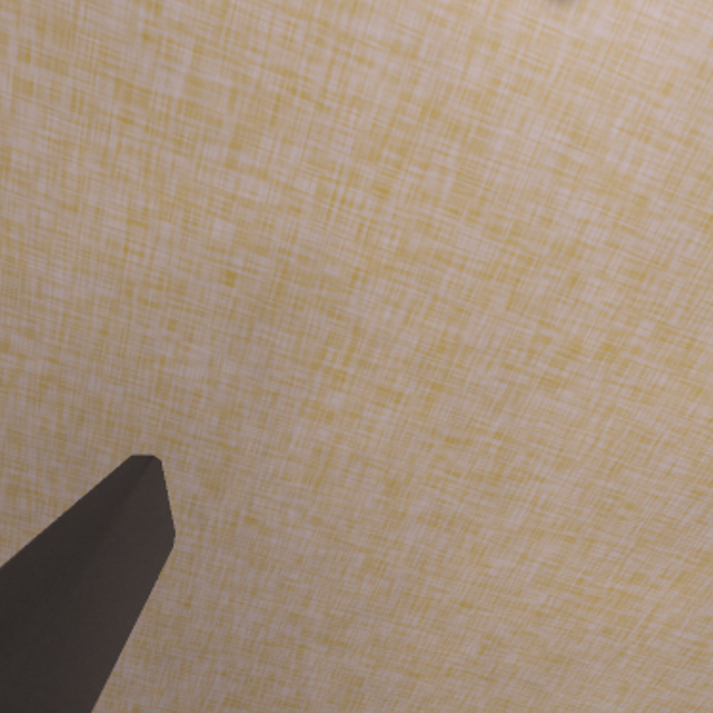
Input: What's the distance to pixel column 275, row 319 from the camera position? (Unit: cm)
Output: ~21.5 centimeters
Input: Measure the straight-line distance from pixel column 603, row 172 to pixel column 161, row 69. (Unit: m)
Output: ~0.128 meters
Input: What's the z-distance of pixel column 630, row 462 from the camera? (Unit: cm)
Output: ~22.9 centimeters
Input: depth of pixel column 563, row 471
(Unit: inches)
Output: ~9.1 inches
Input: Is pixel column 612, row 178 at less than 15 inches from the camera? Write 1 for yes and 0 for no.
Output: 1
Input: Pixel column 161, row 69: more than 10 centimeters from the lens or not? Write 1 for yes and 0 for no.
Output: 1
